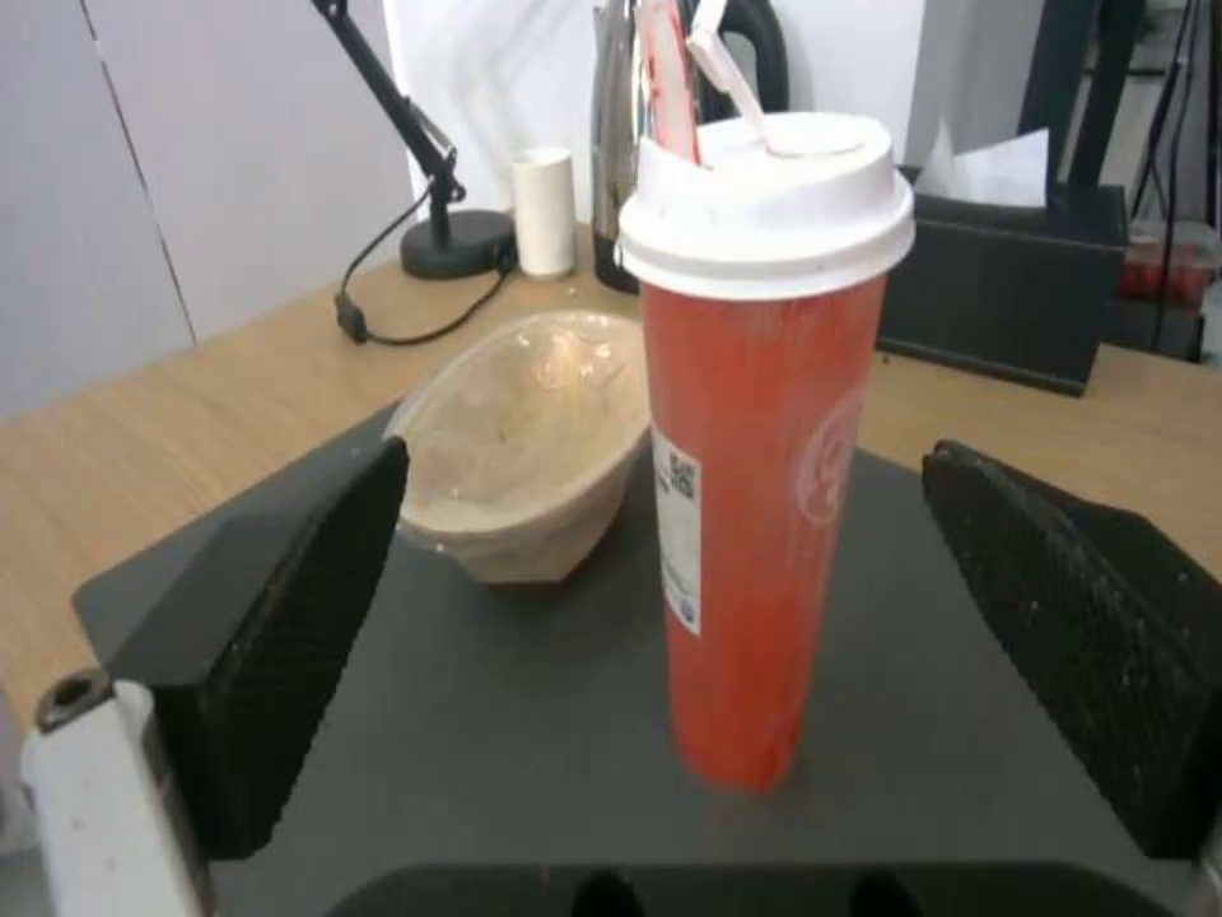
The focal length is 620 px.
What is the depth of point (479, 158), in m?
0.992
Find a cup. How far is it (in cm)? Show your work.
Location: (545, 212)
Edge pixels: (515, 214), (575, 211)
Apparent size = √((575 - 515)² + (214 - 211)²) = 60 px
True size ≈ 6.7 cm
Distance from the camera = focal length · true size / apparent size = 620 · 6.7 / 60 = 69.2 cm
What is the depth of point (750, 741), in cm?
24.7
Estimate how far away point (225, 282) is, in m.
1.037
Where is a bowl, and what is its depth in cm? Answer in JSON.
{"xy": [528, 434], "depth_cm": 42.5}
